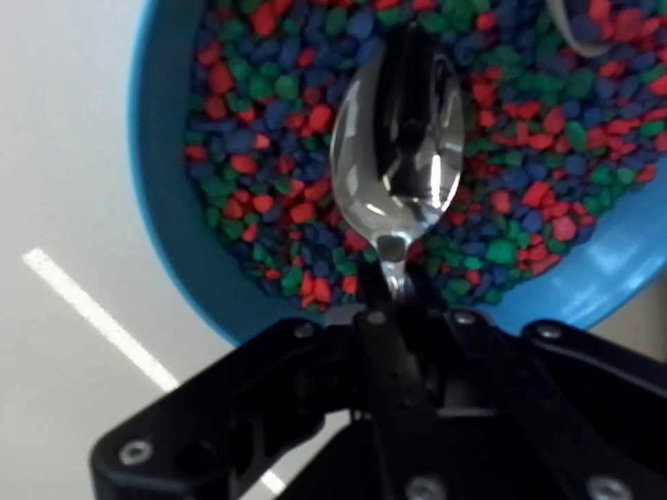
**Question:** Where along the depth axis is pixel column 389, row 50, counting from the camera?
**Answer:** 14 centimeters

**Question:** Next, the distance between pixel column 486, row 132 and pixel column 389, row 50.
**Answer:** 4 centimeters

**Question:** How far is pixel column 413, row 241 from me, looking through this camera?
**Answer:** 16 centimeters

